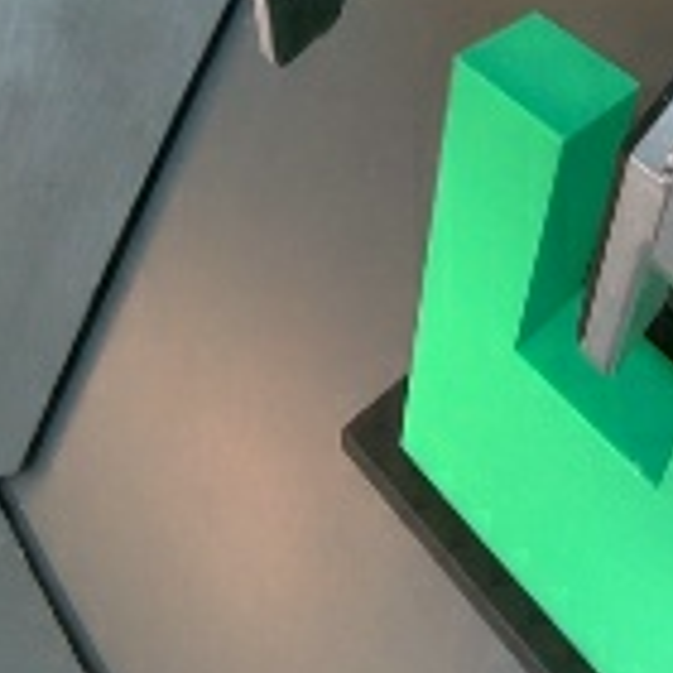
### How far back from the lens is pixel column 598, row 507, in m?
0.173 m

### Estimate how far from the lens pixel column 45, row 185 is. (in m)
0.332 m

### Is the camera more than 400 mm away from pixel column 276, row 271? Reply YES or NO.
NO

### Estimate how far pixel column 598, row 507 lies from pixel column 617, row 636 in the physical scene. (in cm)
2.9 cm

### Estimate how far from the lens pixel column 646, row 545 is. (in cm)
16.5 cm

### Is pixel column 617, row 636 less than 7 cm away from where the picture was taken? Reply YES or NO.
NO

